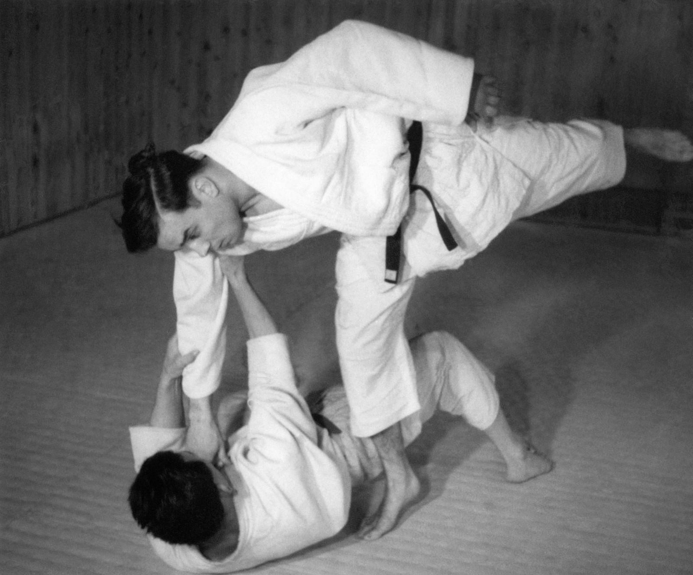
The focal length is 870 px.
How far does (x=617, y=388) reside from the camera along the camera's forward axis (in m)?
2.66

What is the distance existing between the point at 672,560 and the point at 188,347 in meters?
1.14

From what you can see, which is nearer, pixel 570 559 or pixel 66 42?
pixel 570 559

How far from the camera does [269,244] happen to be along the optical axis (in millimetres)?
1843

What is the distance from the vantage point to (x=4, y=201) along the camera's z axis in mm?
4176

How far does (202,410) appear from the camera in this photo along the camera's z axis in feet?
6.26

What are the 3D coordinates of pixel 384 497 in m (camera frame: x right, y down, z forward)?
(0.09, 0.48, 1.99)

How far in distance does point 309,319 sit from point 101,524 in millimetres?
1349

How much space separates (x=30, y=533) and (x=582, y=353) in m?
1.81

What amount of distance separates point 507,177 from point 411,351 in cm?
47

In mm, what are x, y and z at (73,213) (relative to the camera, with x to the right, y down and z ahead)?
(-1460, -398, 4676)

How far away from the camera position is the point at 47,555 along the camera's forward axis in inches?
72.7

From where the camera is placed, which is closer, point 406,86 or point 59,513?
point 406,86

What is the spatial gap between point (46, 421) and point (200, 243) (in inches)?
40.2

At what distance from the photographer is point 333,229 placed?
5.56 feet

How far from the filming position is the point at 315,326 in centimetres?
312

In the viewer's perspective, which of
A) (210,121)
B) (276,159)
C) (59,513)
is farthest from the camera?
(210,121)

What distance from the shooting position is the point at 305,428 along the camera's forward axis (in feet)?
6.05

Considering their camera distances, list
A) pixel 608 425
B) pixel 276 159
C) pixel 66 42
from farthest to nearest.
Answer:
pixel 66 42
pixel 608 425
pixel 276 159

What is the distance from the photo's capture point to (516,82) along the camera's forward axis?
4824mm

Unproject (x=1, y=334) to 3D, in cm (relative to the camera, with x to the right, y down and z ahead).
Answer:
(-119, 16, 302)

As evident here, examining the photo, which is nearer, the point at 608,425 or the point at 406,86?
the point at 406,86

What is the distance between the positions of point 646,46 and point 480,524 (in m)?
3.47
